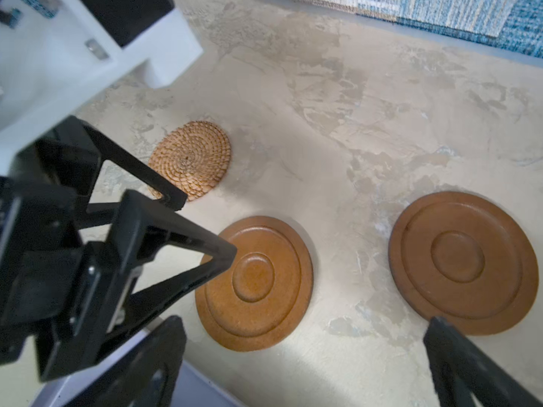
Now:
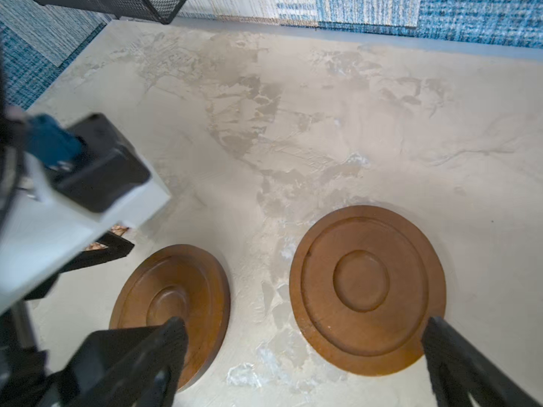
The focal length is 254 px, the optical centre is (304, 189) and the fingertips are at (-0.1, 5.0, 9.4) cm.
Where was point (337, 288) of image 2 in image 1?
[435, 260]
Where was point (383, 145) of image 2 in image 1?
[470, 141]
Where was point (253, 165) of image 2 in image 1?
[341, 144]
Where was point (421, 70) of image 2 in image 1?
[506, 78]
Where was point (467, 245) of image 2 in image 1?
out of view
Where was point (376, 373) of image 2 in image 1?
[476, 333]
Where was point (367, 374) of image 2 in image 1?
[468, 333]
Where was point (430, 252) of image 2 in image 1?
[523, 239]
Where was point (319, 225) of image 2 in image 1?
[416, 204]
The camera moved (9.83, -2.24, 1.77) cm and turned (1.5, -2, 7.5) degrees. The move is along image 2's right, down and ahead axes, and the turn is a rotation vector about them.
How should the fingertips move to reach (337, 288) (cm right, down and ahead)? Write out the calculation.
In image 1: (435, 260)
Lens distortion: small
Corrected for the turn = (435, 260) rotated by (-1.5, 2, -7.5) degrees = (456, 250)
Disparity in x = 456 - 337 = 119 px
Pixels from centre = 456 - 304 = 152 px
Depth = (focal length * move right - pixels from centre * move ahead) / disparity = (254 * 9.83 - 152 * 1.77) / 119 = (2496.82 - 269.04) / 119 = 2227.78 / 119 = 18.7 cm
Right of the camera: about 2.4 cm
Down from the camera: about 6.8 cm
Offset = (right, down, depth) - fingertips = (2.4, 6.8, 18.7) - (-0.1, 5.0, 9.4) = (2.5, 1.8, 9.3) cm
Is that point where the fingertips would close? no
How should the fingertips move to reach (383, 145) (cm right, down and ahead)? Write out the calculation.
In image 1: (470, 141)
Lens distortion: small
Corrected for the turn = (470, 141) rotated by (-1.5, 2, -7.5) degrees = (474, 125)
Disparity in x = 474 - 383 = 91 px
Pixels from centre = 474 - 304 = 170 px
Depth = (focal length * move right - pixels from centre * move ahead) / disparity = (254 * 9.83 - 170 * 1.77) / 91 = (2496.82 - 300.9) / 91 = 2195.92 / 91 = 24.1 cm
Right of the camera: about 7.5 cm
Down from the camera: about -3.9 cm
Offset = (right, down, depth) - fingertips = (7.5, -3.9, 24.1) - (-0.1, 5.0, 9.4) = (7.6, -8.9, 14.7) cm
Is that point where the fingertips would close? no
